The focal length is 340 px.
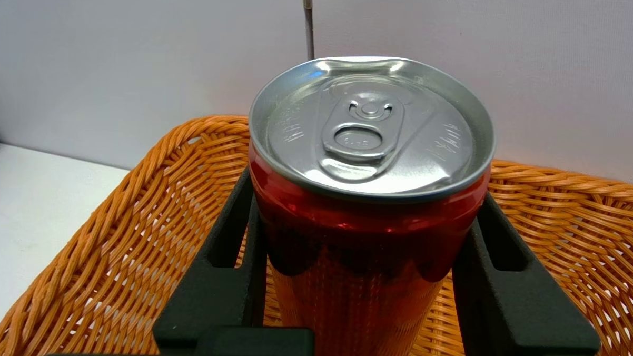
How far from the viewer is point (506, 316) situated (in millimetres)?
69

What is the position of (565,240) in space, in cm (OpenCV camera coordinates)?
(14.3, 3.6, 19.1)

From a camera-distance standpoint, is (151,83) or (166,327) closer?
(166,327)

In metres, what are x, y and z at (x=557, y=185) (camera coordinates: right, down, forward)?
(0.129, 0.004, 0.179)

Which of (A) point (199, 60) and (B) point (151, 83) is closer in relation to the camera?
(A) point (199, 60)

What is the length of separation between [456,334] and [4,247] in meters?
0.34

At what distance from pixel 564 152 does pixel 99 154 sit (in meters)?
0.37

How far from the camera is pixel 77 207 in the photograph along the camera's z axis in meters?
0.30

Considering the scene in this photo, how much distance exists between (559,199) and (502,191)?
2.9 centimetres

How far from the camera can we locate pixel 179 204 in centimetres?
21.4

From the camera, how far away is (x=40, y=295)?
0.15m

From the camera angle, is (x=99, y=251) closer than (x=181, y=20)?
Yes

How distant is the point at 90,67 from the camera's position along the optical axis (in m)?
0.24

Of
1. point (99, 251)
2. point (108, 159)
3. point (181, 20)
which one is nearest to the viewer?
point (99, 251)

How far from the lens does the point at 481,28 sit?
0.15 m

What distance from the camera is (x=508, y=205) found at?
0.19 meters

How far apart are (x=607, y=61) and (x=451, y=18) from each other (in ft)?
0.23

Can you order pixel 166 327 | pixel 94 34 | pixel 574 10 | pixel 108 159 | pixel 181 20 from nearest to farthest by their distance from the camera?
pixel 166 327 < pixel 574 10 < pixel 181 20 < pixel 94 34 < pixel 108 159

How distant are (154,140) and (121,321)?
5.98 inches

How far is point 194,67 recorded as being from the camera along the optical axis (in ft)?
0.70

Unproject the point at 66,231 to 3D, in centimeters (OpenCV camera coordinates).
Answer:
(-20.4, 4.4, 28.1)

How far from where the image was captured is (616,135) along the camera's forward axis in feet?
0.55

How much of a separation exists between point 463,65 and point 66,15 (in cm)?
23.5
